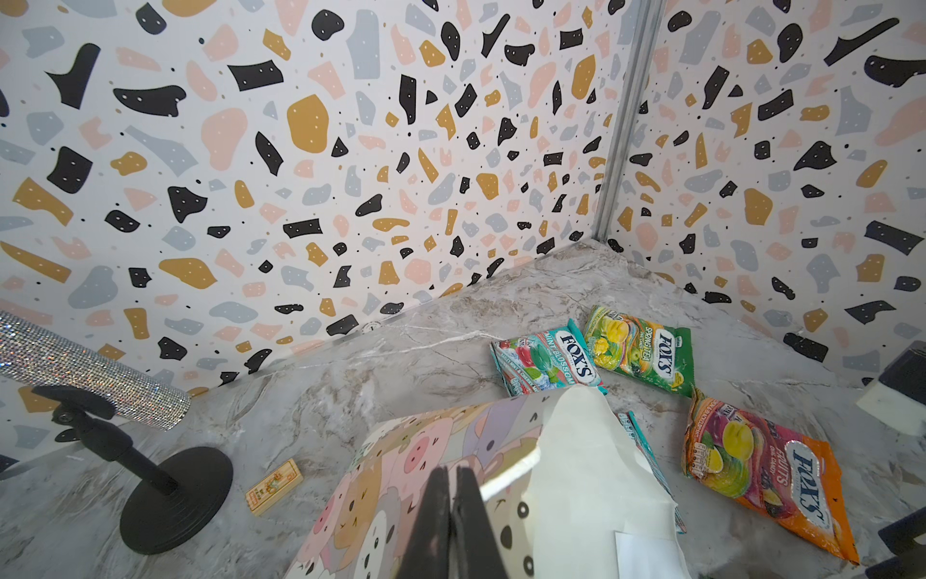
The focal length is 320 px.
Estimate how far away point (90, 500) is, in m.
0.412
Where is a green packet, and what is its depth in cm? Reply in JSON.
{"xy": [641, 348], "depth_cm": 50.4}
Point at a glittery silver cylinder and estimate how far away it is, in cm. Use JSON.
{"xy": [101, 372], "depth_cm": 28.2}
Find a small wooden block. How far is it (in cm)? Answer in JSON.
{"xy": [284, 477], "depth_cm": 40.6}
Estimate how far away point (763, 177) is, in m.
0.543
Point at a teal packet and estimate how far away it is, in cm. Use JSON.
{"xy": [545, 360], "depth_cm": 48.9}
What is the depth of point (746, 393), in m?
0.473
